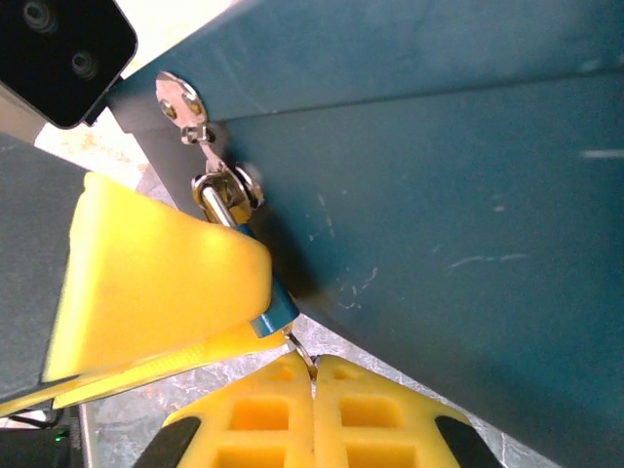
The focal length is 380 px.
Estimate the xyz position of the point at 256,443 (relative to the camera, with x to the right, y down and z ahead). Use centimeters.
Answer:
(-0.9, 3.3, 5.9)

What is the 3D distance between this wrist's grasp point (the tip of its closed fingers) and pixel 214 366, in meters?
0.194

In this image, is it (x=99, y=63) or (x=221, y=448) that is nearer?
(x=221, y=448)

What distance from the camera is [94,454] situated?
35.1 centimetres

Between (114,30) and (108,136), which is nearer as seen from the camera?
(114,30)

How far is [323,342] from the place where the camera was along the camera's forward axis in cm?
20.1

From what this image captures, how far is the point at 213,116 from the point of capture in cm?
7.8

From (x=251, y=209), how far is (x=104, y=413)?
1.264 ft

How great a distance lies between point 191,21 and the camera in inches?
24.54

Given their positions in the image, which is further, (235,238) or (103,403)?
(103,403)

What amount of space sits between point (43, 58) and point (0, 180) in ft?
0.208

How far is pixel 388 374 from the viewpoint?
0.167 meters

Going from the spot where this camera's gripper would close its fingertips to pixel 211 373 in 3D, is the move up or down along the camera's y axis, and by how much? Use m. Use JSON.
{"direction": "down", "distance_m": 0.064}

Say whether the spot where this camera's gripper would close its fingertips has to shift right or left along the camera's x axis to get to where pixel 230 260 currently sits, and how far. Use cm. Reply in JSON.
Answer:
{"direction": "left", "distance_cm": 1.7}

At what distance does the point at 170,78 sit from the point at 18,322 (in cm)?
5.4

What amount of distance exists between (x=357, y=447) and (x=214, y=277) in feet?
0.127

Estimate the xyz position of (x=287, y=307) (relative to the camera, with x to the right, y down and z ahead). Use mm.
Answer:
(-7, 17, 86)

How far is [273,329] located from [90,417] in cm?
41.7

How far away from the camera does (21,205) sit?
2.62 inches

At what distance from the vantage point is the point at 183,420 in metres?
0.064

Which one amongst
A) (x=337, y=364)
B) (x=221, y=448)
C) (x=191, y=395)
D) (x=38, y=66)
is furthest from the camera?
(x=191, y=395)

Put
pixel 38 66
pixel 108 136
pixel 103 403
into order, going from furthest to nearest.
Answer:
pixel 108 136
pixel 103 403
pixel 38 66

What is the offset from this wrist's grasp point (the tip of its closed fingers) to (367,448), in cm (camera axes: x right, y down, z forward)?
(0.8, -0.1, -3.4)

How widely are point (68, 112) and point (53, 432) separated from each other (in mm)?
406

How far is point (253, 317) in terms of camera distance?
8.0 centimetres

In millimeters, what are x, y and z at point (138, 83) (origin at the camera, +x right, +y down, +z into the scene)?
(-48, -40, 103)

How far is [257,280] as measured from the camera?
0.079 metres
